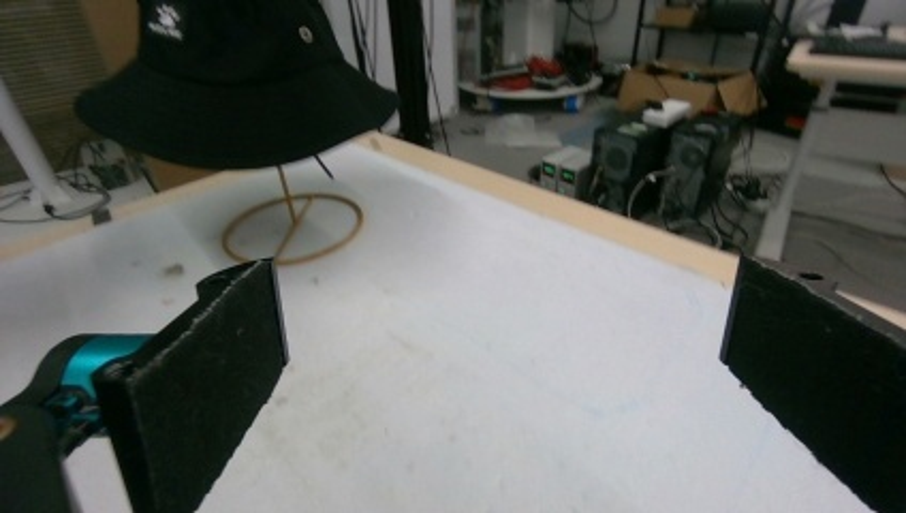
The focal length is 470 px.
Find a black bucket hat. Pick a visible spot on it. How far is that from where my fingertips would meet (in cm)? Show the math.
Where the fingertips would meet: at (489, 282), depth ~ 11.2 cm
Black bucket hat: at (240, 95), depth ~ 36.4 cm
Ahead = object depth - fingertip depth = 36.4 - 11.2 = 25.2 cm
Right of the fingertips ~ -17.6 cm
Down from the fingertips ~ -13.3 cm
Distance = sqrt(ahead**2 + right**2 + down**2) = sqrt(25.2**2 + (-17.6)**2 + (-13.3)**2) = 33.5 cm
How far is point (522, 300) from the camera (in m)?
0.413
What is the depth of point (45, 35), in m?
2.082
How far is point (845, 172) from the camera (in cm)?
202.2
